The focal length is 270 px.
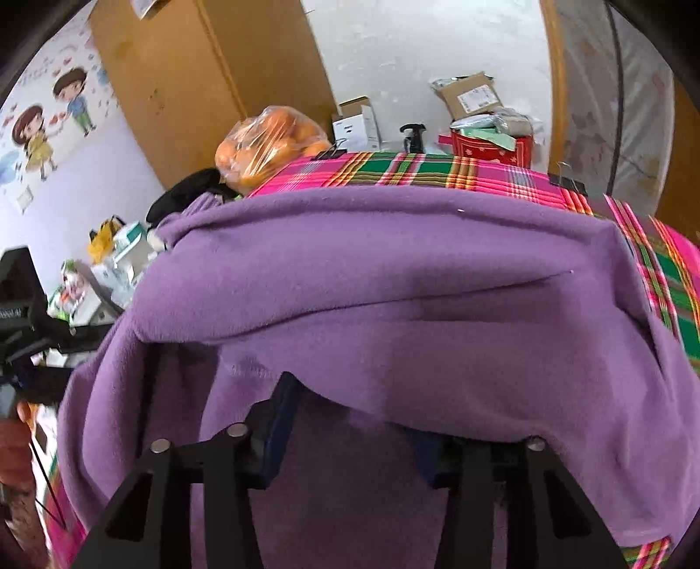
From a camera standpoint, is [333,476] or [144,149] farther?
[144,149]

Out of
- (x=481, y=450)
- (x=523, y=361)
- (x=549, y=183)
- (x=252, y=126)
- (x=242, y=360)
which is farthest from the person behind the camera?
(x=252, y=126)

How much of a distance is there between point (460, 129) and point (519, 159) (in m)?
0.223

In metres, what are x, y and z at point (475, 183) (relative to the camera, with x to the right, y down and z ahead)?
(0.128, -0.124, 0.225)

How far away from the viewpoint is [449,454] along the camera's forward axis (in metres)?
0.066

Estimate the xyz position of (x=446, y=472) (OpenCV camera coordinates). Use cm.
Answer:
(2.8, 4.6, 6.1)

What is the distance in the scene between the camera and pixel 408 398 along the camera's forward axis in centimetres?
8.0

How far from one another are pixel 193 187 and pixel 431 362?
2.346ft

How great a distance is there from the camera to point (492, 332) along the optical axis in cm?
9.4

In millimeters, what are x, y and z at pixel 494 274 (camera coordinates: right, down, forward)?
(63, -14, 103)

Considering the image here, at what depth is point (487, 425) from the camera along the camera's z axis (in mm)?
67

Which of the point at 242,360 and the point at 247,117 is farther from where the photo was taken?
the point at 247,117

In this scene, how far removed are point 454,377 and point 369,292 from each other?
0.042 m

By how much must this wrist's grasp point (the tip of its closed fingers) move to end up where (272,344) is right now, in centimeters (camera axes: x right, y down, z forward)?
(-3.2, -2.1, -2.2)

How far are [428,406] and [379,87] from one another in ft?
4.126

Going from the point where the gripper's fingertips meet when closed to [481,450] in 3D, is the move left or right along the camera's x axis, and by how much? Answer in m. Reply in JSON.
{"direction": "right", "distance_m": 0.037}

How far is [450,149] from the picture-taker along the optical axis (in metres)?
0.879

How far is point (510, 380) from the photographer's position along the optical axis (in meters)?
0.078

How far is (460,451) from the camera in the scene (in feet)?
0.210

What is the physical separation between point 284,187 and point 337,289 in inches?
11.10

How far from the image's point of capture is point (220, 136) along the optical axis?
2.334ft

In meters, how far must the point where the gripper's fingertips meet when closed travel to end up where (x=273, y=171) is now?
0.553

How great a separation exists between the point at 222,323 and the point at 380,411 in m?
0.072

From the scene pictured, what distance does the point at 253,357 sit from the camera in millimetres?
114

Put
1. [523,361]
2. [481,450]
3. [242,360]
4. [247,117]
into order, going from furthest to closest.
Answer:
[247,117] > [242,360] > [523,361] > [481,450]

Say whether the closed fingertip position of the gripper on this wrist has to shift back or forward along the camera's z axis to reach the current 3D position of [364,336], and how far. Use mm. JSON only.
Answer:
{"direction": "back", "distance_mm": 32}

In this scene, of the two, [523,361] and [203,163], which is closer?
[523,361]
